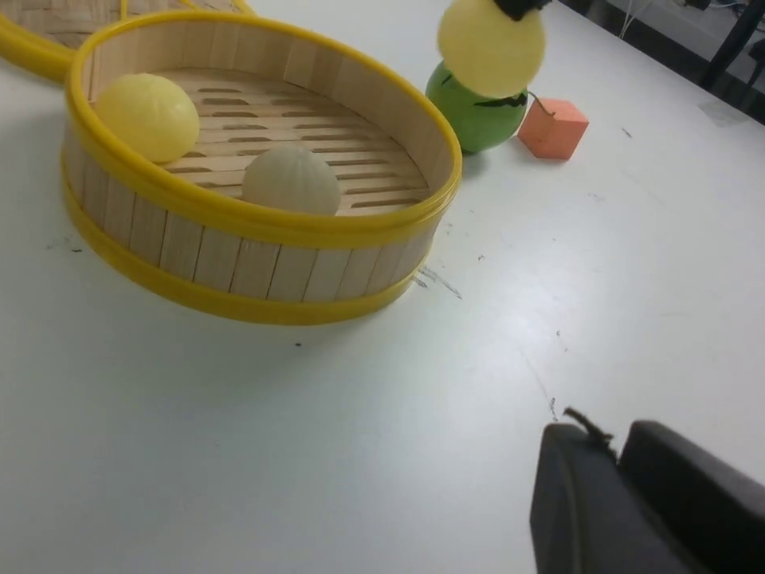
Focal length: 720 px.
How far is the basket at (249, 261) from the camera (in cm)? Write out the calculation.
Real span ≈ 18.8 cm
Edges: (68, 119), (438, 220)
Span in pixels = √((438 - 68)² + (220 - 119)²) = 384 px
Distance = focal length × real span / span in pixels = 720 × 18.8 / 384 = 35.2 cm
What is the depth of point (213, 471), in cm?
28.9
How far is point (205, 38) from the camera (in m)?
0.463
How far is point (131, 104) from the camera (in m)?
0.362
